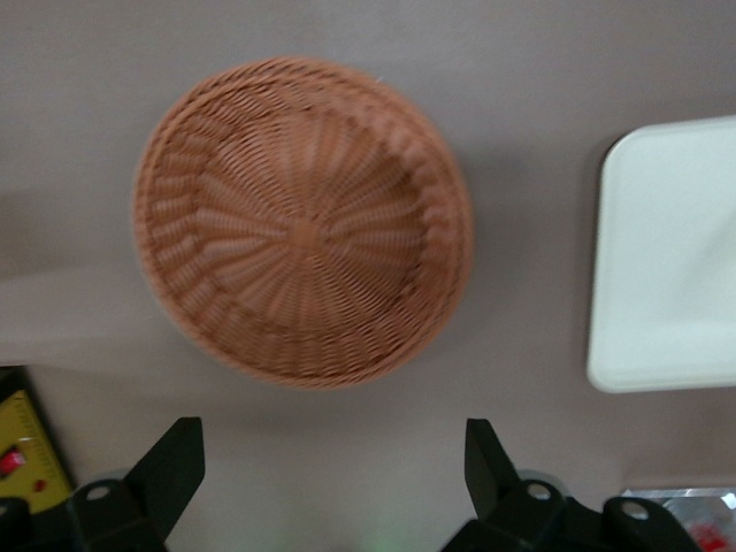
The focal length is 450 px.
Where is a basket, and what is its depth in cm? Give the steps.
Position in the image: (301, 220)
Endpoints: (141, 166), (465, 278)
Size in the image = sqrt((465 - 141)**2 + (278 - 166)**2) = 343 px
Real size ~ 28.4 cm
Depth = focal length * real size / size in the image = 450 * 28.4 / 343 = 37.3 cm
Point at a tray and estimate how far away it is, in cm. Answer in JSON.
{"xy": [673, 254], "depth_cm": 41.8}
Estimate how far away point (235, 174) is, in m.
0.403
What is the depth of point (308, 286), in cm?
44.1
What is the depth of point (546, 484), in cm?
10.5
